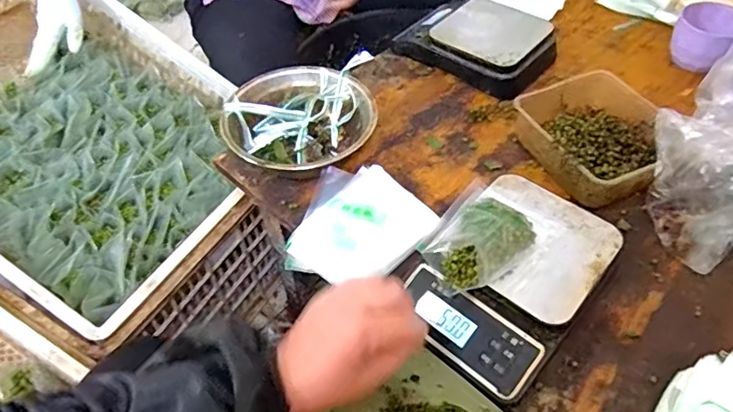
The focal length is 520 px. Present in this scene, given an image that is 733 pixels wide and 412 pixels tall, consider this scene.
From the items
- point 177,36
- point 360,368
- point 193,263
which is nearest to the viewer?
point 360,368

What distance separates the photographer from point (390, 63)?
0.814 metres

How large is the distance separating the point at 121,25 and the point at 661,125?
2.862ft

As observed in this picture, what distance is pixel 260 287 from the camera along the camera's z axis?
101.9 cm

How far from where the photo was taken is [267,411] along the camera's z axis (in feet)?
1.184

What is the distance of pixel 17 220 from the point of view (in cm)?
74.1

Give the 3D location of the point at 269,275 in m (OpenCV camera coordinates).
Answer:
(-0.194, 0.138, 1.042)

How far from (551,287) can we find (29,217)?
0.705m

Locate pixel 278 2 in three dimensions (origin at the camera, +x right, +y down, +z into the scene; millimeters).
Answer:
(-176, -409, 1046)

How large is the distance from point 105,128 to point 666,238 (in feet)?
2.719

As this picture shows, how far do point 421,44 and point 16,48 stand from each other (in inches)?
32.63

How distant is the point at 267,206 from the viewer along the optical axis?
643 millimetres

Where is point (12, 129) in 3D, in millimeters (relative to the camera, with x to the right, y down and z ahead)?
(-547, -118, 807)

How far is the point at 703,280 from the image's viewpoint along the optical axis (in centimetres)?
54.3

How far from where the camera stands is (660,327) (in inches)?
20.28

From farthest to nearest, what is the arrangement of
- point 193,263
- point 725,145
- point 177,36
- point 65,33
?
point 177,36
point 65,33
point 193,263
point 725,145

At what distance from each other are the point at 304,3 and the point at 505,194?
0.721m

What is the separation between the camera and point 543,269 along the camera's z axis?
505mm

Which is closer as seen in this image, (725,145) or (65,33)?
(725,145)

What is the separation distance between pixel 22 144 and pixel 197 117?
26.4 centimetres

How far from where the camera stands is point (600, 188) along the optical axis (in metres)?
0.579

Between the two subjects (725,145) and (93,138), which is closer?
(725,145)
